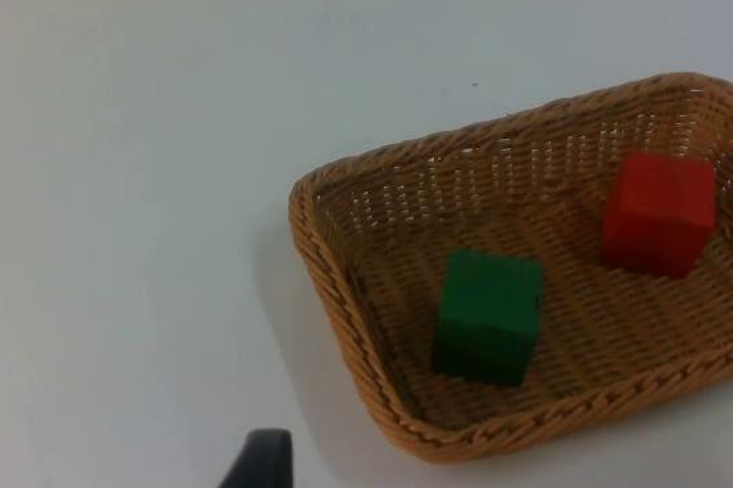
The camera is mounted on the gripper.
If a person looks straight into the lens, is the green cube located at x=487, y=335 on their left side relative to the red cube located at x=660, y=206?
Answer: no
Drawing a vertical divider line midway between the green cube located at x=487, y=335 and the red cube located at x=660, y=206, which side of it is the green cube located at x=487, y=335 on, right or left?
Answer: left
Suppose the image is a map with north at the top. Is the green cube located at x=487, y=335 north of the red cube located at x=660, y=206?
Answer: no
